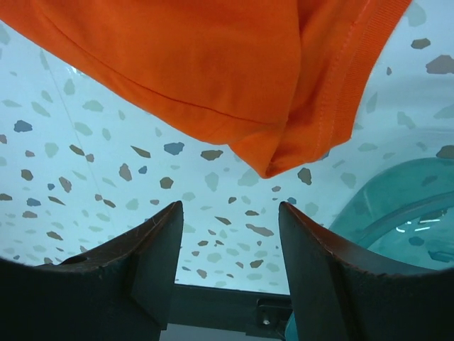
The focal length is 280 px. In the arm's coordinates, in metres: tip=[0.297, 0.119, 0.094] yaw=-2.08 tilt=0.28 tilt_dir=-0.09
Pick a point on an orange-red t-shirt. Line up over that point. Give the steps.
Orange-red t-shirt: at (264, 77)
Going straight down, the gripper lands at: (241, 147)
Offset right in the picture ≈ 0.013 m
Offset up in the picture ≈ 0.052 m
Picture right, in the arm's axes = (cos(yaw), sin(yaw)) = (cos(-2.08), sin(-2.08)) = (-0.487, -0.873)
Picture up, in the arm's axes = (-sin(yaw), cos(yaw)) = (0.873, -0.487)
Move = offset right × picture right + offset up × picture up = 0.013 × (-0.487, -0.873) + 0.052 × (0.873, -0.487) = (0.039, -0.037) m
Goal = tip + move = (0.297, 0.119) + (0.039, -0.037) = (0.336, 0.082) m
Distance to move = √(0.039² + (-0.037)²) = 0.054 m
Lined up to begin with (within 0.02 m)? 0.054 ≥ 0.02, so no
